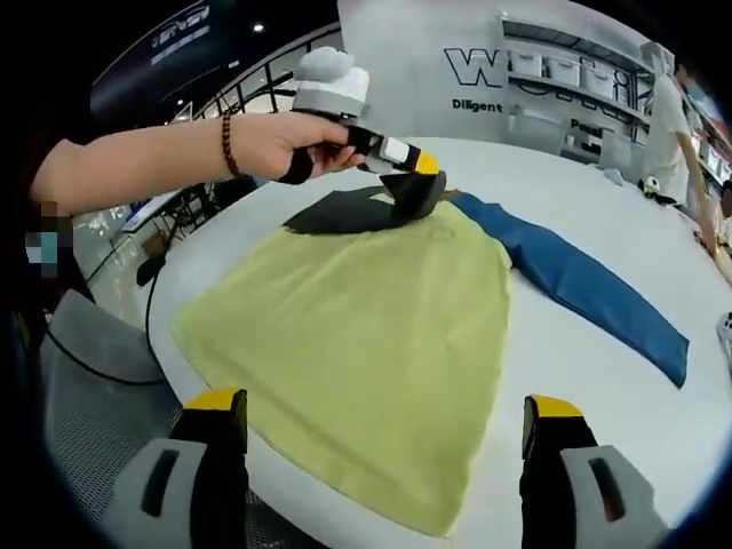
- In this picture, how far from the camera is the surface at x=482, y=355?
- about 16.9 centimeters
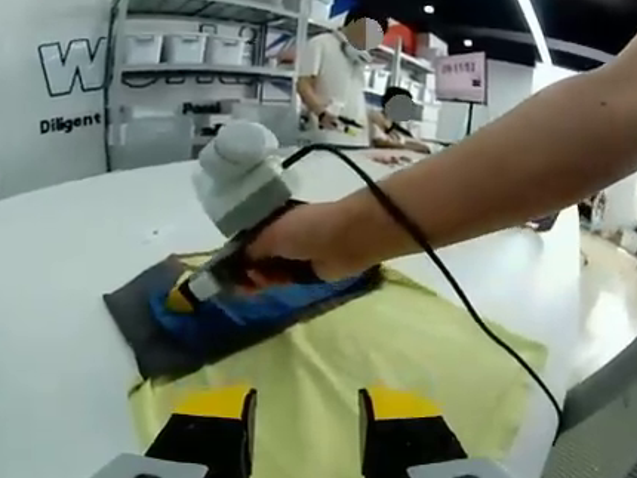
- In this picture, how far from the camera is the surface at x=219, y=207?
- about 22.2 centimeters
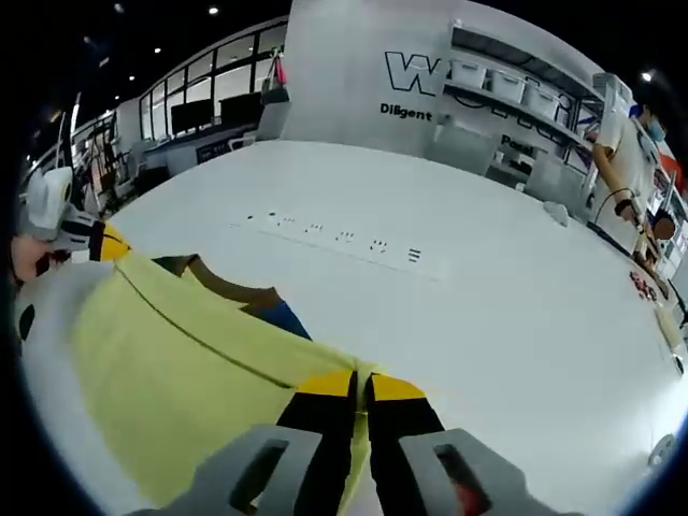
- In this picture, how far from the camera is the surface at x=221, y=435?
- about 8.6 centimeters
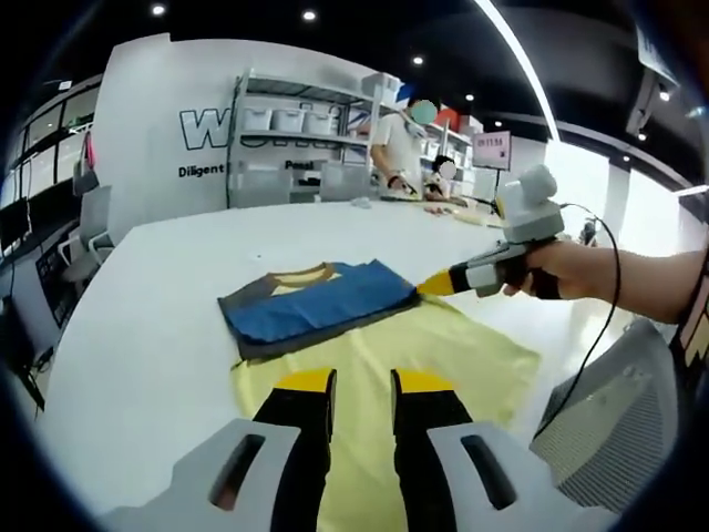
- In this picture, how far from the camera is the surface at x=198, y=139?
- about 140.4 centimeters
